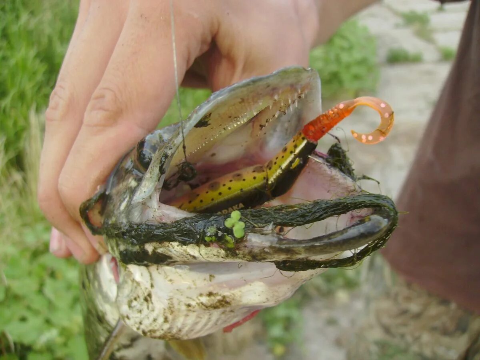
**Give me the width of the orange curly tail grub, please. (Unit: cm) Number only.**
1.3

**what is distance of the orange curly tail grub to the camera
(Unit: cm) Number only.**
22.3

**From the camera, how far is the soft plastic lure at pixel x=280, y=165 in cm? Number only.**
23.7

